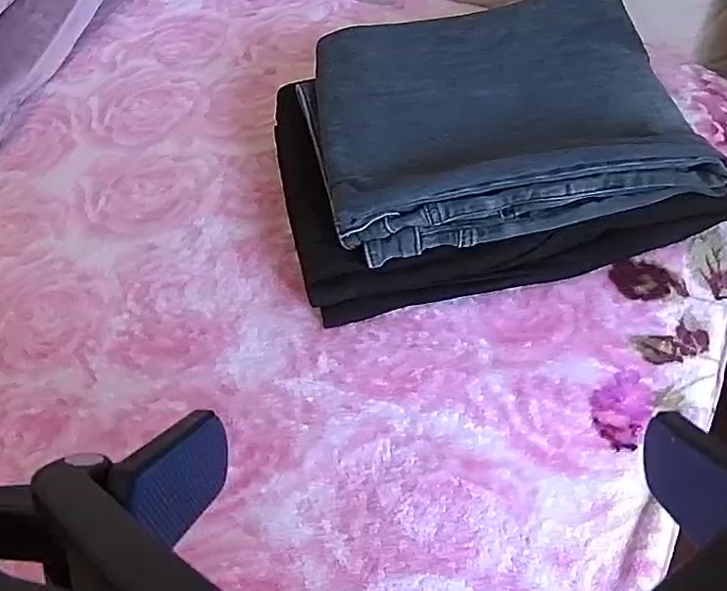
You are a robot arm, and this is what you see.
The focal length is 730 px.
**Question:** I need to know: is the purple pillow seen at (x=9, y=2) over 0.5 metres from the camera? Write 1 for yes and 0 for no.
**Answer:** 1

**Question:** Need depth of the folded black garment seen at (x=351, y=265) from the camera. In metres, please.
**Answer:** 0.604 metres

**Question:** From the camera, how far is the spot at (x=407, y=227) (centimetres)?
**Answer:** 60.7 centimetres

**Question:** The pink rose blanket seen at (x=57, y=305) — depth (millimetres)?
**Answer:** 659 millimetres

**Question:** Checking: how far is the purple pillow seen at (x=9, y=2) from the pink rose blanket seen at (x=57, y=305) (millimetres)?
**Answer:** 370 millimetres

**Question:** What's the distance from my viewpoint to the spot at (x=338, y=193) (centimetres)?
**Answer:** 62.5 centimetres

